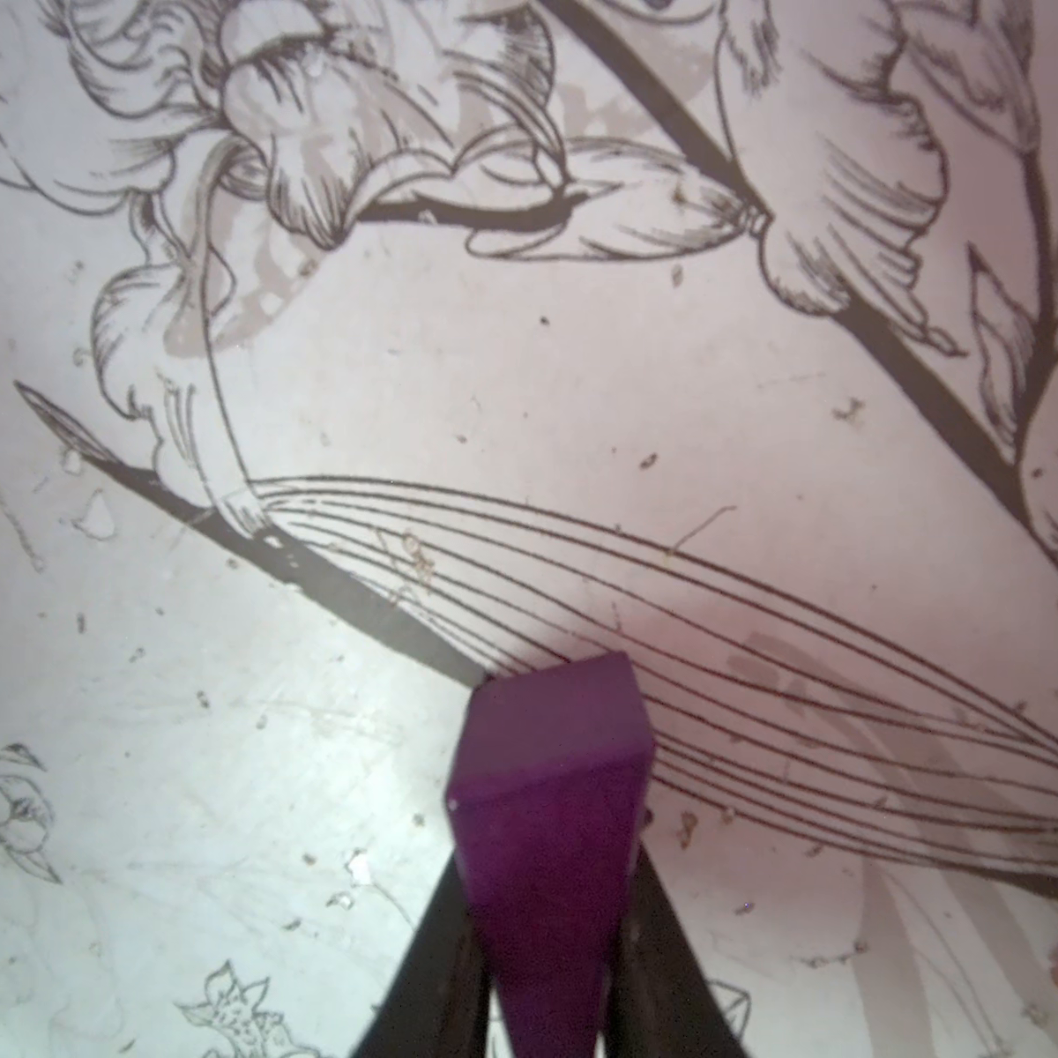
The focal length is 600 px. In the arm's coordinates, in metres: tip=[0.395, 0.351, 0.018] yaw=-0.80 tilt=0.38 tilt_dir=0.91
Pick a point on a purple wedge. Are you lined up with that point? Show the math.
Purple wedge: at (550, 790)
Spot straight below the gripper: (549, 857)
Gap right in the picture: about 0.001 m
Gap up in the picture: about 0.023 m
Picture right, in the arm's axes = (cos(yaw), sin(yaw)) = (cos(-0.80), sin(-0.80)) = (0.697, -0.717)
Picture up, in the arm's axes = (-sin(yaw), cos(yaw)) = (0.717, 0.697)
Move = gap right * picture right + gap up * picture up = 0.001 * (0.697, -0.717) + 0.023 * (0.717, 0.697) = (0.017, 0.015) m
Target = tip + move = (0.395, 0.351) + (0.017, 0.015) = (0.412, 0.366) m
Length of the move = sqrt(0.017^2 + 0.015^2) = 0.023 m
Lined up (within 0.02 m)? 0.023 >= 0.02, so no
